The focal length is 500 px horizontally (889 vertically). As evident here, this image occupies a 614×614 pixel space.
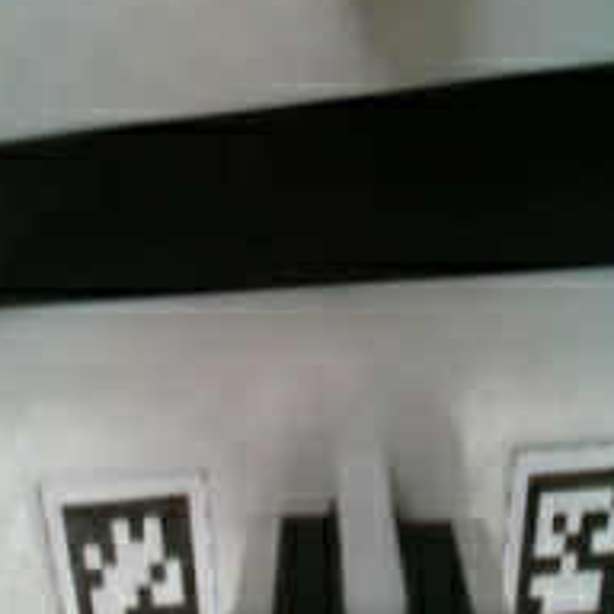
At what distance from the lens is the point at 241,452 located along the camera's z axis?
7.1 cm

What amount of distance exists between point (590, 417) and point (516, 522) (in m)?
0.01

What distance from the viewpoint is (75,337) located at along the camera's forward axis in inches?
2.72

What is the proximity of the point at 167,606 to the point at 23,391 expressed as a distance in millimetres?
26

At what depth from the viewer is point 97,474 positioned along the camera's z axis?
0.07 m

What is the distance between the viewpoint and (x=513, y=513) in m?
0.07

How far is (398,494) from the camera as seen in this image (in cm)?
7.2

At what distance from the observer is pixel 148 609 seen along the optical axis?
7.7 centimetres

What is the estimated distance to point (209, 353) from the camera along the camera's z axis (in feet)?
0.23

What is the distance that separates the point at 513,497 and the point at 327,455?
27 millimetres

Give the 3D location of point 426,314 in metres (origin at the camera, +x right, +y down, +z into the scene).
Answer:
(0.016, 0.001, 0.067)

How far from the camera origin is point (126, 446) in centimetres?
7.1

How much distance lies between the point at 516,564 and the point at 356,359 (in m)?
0.03

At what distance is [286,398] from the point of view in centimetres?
7.0

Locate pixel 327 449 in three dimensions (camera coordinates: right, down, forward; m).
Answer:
(0.003, 0.011, 0.071)

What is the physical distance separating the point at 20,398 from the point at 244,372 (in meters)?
0.03

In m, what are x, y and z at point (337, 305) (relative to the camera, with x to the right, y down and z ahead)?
(0.004, 0.000, 0.067)
